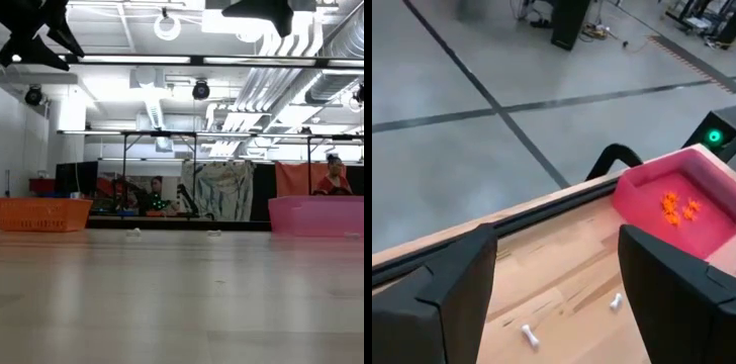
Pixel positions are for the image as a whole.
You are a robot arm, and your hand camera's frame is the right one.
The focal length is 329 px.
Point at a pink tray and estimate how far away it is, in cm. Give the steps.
Location: (680, 207)
Endpoints: (643, 162), (726, 243)
Span in pixels = √((726 − 643)² + (243 − 162)²) = 116 px
Real span ≈ 21.8 cm
Depth = focal length × real span ÷ span in pixels = 329 × 21.8 ÷ 116 = 61.8 cm
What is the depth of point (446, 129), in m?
2.00
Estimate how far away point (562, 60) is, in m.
3.30
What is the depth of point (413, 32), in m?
2.78
